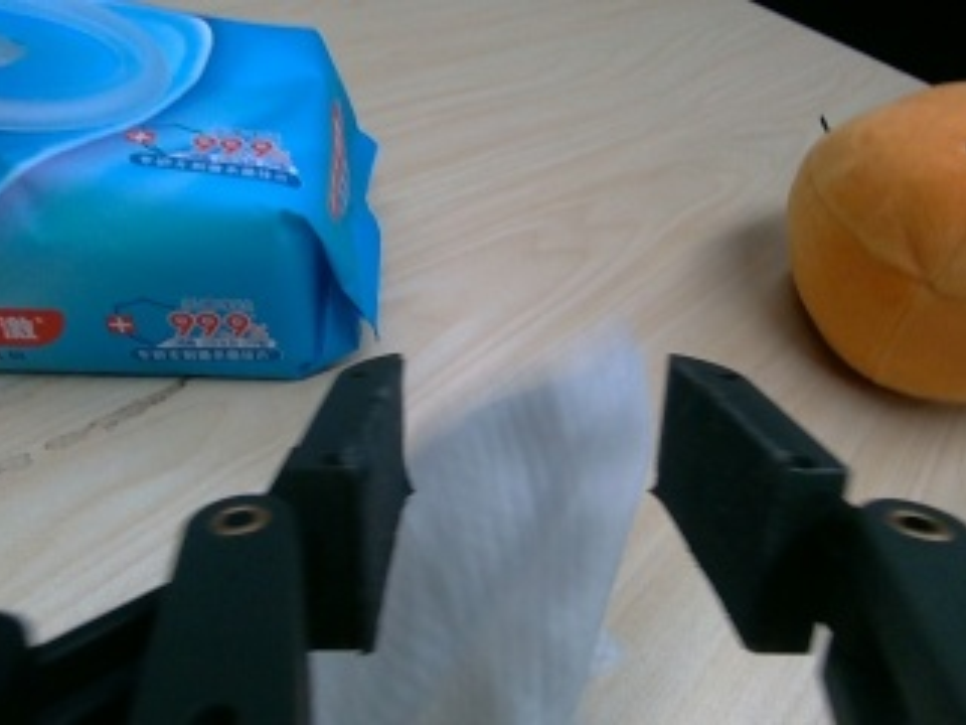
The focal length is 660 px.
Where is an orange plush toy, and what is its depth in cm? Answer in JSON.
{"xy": [955, 197], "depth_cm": 20.3}
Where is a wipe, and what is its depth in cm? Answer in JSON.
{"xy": [526, 475], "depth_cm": 19.8}
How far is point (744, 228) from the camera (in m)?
0.32
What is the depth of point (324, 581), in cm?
7.5
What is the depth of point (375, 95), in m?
0.34
